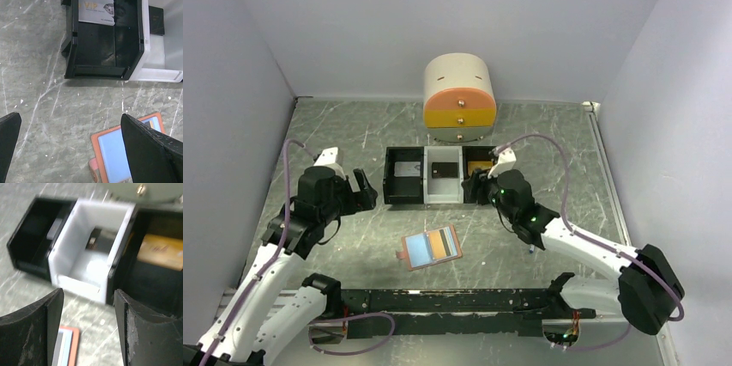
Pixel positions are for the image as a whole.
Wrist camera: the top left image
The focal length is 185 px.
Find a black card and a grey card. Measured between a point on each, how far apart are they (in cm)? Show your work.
Black card: pixel (156, 21), depth ≈ 39.7 cm
Grey card: pixel (96, 8), depth ≈ 35.5 cm
Gap across the image ≈ 13.4 cm
Depth gap = 39.7 - 35.5 = 4.2 cm
Total distance = √(gap across the image² + depth gap²) = √(13.4² + 4.2²) = 14.0 cm
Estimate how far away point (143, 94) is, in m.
0.38
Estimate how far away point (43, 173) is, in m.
0.31
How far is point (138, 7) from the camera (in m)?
0.30
